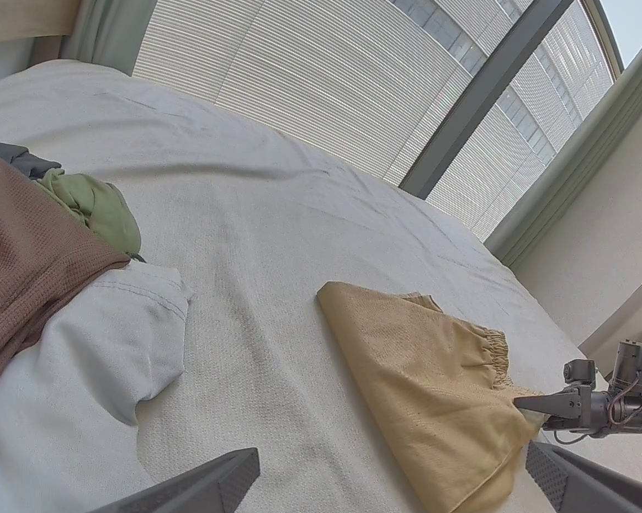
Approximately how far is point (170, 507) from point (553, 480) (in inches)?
4.03

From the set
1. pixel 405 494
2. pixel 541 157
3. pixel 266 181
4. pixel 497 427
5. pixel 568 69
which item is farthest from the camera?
pixel 541 157

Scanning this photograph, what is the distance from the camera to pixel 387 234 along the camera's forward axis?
0.636 m

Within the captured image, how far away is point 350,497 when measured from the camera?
0.153 meters

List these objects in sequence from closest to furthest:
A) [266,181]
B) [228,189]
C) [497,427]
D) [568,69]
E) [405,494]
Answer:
[405,494] < [497,427] < [228,189] < [266,181] < [568,69]

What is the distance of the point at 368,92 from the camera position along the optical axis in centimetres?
114.8

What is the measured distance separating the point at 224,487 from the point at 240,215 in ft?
1.194

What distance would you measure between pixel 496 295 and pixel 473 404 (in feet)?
2.009

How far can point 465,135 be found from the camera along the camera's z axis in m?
1.255

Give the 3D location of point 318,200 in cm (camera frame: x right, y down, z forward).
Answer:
(-0.7, -11.3, 58.9)

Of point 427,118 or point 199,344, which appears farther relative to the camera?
point 427,118

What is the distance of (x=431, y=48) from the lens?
107.2 centimetres

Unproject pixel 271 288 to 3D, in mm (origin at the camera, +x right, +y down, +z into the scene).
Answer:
(-53, 33, 307)

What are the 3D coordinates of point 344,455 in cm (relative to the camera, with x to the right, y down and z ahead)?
(1.1, 14.6, 17.9)

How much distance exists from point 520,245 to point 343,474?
1.945 meters

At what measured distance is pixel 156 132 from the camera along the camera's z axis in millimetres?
506

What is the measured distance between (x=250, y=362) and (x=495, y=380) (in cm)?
29.4

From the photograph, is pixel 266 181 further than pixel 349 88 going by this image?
No

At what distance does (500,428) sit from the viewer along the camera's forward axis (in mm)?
197

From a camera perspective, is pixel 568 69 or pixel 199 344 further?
pixel 568 69

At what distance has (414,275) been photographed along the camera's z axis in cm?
51.5

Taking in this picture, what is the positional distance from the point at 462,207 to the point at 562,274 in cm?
84.7

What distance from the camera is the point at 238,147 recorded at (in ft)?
2.092
